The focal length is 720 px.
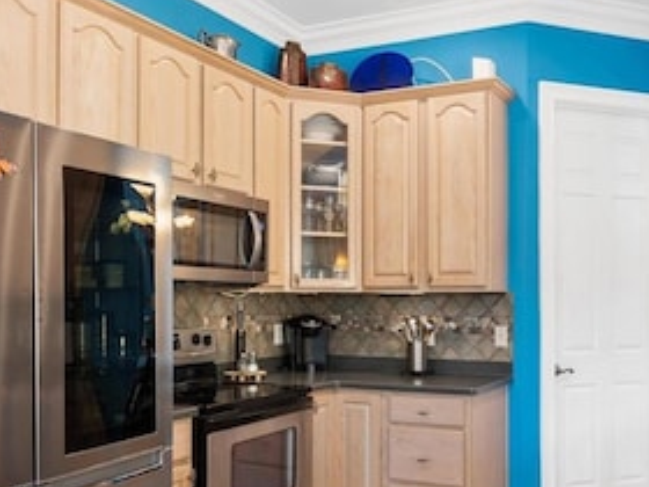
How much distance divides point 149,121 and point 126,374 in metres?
1.20

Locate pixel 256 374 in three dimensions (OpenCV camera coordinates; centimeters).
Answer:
(-32, 65, 354)

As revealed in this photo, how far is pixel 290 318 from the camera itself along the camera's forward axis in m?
4.23

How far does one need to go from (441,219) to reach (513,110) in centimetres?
75

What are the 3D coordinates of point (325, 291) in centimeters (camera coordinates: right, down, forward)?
(2, 27, 392)

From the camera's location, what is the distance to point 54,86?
2.61 metres

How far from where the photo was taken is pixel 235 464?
2824 mm

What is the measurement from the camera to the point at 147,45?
3.00 metres

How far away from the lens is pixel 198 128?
3.24 metres

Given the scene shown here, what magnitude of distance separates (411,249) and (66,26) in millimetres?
1892

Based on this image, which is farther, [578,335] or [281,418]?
[578,335]

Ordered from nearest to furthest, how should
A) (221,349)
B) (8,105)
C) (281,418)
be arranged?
(8,105), (281,418), (221,349)

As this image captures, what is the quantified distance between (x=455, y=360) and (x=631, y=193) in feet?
4.61

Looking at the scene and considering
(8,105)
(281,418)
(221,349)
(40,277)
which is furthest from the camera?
(221,349)

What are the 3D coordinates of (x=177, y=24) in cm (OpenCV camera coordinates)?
(-66, -101, 357)

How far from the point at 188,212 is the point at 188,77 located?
59cm

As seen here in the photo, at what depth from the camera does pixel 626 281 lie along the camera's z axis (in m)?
3.93

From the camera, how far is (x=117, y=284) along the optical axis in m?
2.16

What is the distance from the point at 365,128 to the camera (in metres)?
3.93

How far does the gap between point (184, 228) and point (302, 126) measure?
44.2 inches

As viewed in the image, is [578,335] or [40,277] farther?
[578,335]

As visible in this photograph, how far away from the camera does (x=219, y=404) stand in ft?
9.16
